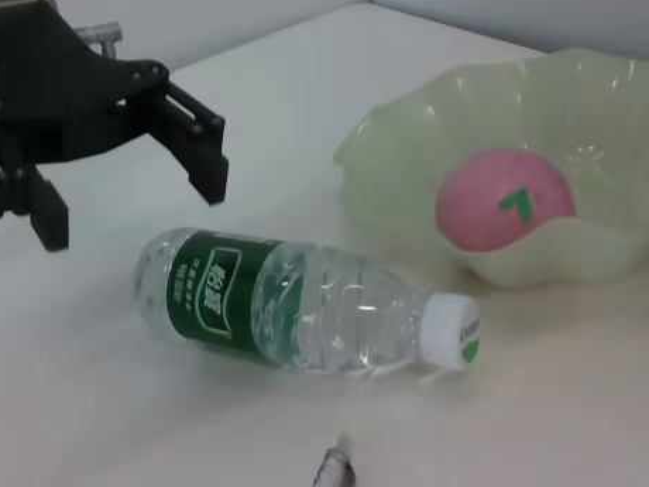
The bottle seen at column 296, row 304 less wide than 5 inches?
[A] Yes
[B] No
[A] Yes
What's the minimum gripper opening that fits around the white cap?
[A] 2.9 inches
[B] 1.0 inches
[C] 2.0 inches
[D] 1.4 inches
[B] 1.0 inches
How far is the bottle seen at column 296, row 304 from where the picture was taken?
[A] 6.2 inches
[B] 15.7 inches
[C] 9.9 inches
[B] 15.7 inches
